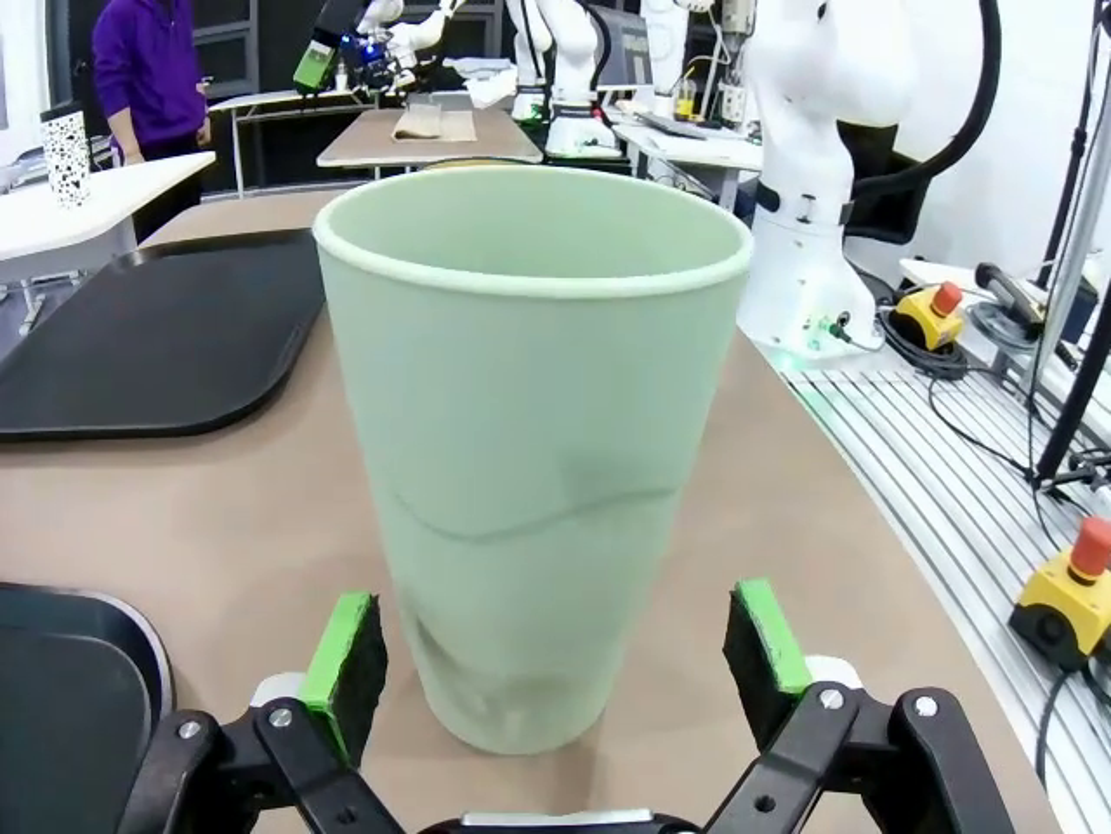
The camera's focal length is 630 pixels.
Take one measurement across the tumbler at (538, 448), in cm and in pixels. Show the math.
True size ≈ 6.9 cm
Endpoints: (370, 484), (706, 413)
Size in the image = √((706 − 370)² + (484 − 413)²) = 343 px
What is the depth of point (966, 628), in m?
0.395
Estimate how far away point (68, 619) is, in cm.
19.4
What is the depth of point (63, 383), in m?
0.342
